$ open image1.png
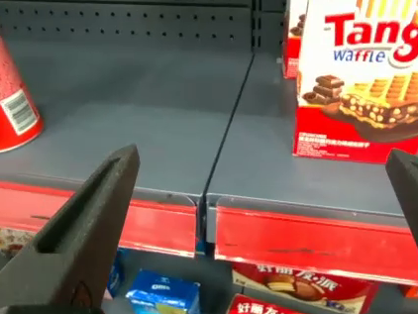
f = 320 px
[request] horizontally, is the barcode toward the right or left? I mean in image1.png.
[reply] Left.
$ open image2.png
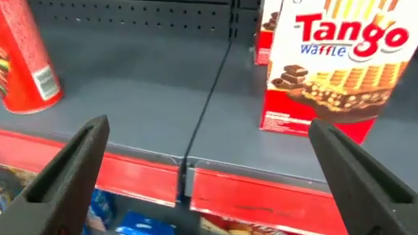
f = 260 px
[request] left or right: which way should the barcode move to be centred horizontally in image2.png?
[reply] Right.
